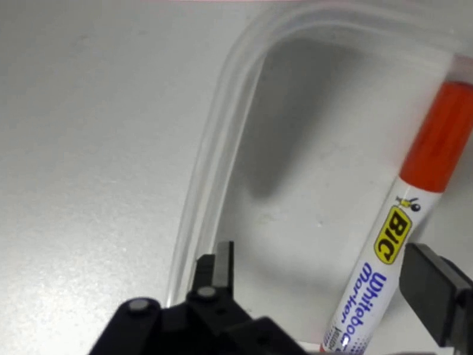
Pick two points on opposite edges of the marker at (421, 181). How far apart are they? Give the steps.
Actual span ≈ 12.2 cm
Opposite edges: (338, 351), (469, 83)
Span in pixels = sqrt((469 - 338)^2 + (351 - 83)^2) = 298 px
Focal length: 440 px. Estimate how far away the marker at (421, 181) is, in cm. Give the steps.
Depth = focal length * actual span / span in pixels = 440 * 12.2 / 298 = 18.0 cm
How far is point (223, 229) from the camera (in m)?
0.19
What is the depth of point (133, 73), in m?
0.16
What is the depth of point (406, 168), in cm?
16.8
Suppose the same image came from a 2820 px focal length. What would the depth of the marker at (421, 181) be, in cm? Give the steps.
Depth = focal length * actual span / span in pixels = 2820 * 12.2 / 298 = 115.4 cm
